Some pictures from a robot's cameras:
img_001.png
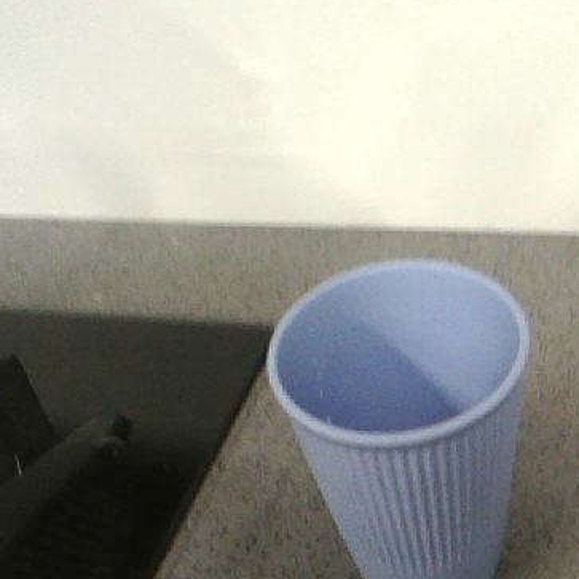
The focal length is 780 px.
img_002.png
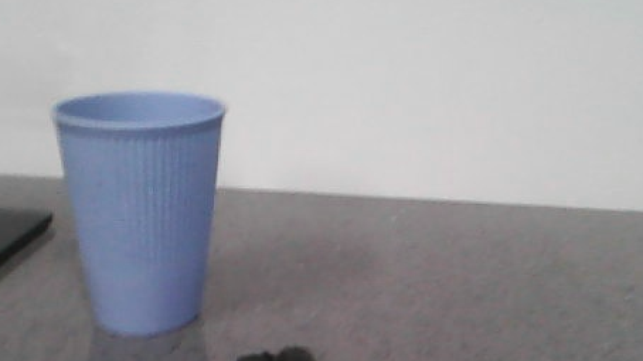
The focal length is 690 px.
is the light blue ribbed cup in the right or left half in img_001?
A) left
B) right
B
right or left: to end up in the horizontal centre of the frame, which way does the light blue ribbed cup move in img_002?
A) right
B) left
A
